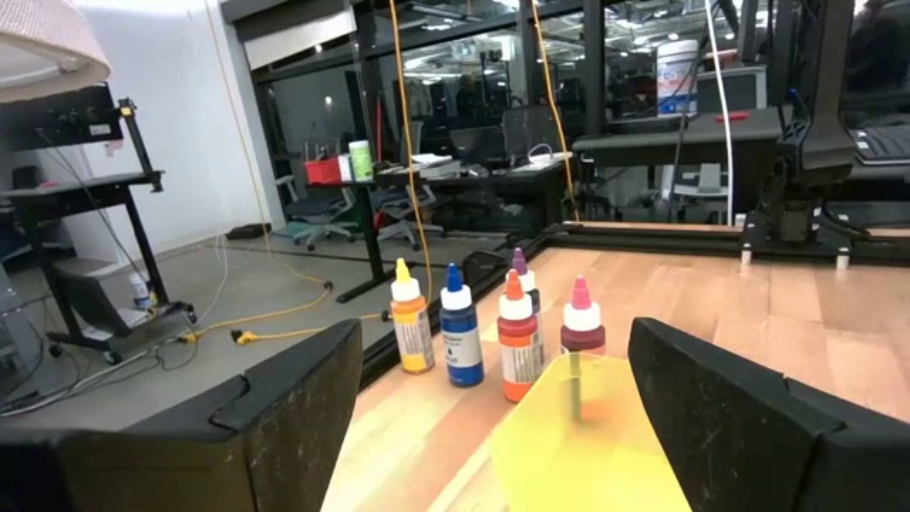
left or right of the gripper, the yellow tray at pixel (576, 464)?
right
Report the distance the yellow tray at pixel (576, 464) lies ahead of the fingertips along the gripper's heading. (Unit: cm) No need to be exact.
17
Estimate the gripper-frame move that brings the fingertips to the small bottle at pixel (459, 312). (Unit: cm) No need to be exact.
left: 1, down: 14, forward: 30
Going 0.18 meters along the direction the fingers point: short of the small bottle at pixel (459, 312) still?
yes
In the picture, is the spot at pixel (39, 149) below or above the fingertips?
above
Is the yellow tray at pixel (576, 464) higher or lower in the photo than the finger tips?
lower
